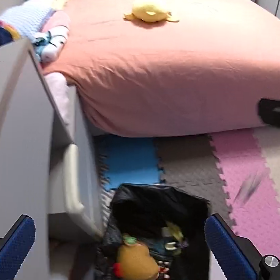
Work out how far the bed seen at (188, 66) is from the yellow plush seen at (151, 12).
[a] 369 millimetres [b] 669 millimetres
a
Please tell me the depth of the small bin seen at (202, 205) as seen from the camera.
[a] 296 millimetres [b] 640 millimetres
b
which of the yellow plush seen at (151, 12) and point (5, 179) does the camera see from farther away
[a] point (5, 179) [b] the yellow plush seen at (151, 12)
b
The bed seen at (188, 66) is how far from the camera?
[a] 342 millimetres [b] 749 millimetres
b
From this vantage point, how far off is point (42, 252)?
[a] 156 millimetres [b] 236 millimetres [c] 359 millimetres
b
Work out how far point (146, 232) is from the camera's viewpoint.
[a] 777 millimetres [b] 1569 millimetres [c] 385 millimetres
a
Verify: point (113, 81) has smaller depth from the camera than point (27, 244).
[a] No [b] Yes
a
